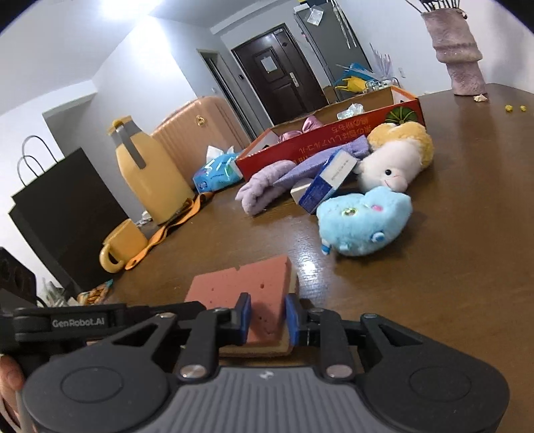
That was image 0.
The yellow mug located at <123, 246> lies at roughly 51.4 cm from the camera.
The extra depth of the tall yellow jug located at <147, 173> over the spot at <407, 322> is 43.2 cm.
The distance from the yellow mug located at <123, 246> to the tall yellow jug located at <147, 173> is 19.8 cm.
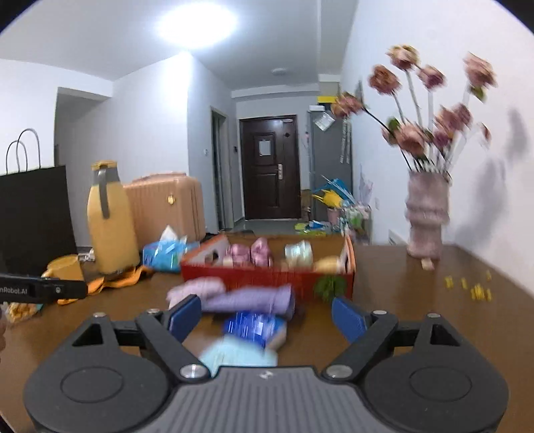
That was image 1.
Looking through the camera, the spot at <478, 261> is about 52.5 cm away.
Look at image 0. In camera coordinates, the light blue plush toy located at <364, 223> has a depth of 18.7 cm.
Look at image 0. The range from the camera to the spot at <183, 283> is 32.6 cm.
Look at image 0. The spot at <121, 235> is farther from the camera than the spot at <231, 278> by 32.8 cm.
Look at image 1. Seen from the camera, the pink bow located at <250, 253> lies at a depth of 61.5 cm.
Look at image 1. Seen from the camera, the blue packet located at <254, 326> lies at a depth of 32.8 cm.
